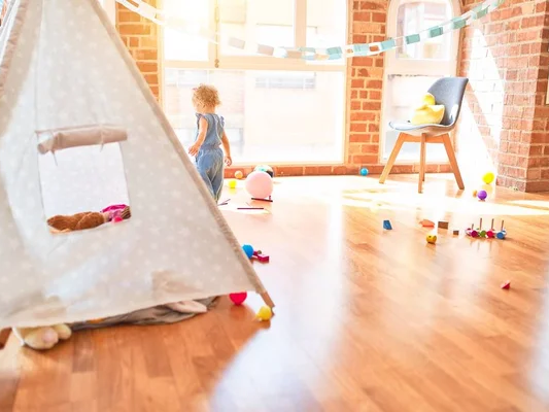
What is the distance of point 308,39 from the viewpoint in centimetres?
509

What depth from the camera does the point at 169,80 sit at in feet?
15.9

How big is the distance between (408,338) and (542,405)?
454 millimetres

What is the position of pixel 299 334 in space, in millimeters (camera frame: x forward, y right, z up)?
(1801, 77, -398)

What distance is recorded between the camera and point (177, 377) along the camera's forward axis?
1514mm

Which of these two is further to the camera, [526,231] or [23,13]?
[526,231]

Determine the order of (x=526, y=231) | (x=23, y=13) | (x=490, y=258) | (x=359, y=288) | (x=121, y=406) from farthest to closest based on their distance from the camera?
1. (x=526, y=231)
2. (x=490, y=258)
3. (x=359, y=288)
4. (x=23, y=13)
5. (x=121, y=406)

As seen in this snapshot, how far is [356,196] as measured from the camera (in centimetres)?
419

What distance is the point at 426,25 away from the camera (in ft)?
17.4

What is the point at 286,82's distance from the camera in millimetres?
5181

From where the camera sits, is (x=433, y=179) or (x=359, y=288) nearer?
(x=359, y=288)

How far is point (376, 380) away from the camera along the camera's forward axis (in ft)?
4.97

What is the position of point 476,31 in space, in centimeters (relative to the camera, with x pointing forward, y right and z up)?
(518, 180, 156)

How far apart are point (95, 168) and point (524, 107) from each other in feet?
11.9

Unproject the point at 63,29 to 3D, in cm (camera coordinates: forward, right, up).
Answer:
(171, -63, 52)

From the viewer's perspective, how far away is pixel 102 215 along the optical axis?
204 centimetres

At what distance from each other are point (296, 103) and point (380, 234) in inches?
96.6

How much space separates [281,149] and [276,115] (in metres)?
0.31

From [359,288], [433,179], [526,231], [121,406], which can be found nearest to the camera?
[121,406]

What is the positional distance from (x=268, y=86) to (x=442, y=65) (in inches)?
64.6

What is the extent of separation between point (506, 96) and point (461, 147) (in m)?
0.76

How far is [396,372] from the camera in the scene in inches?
61.6
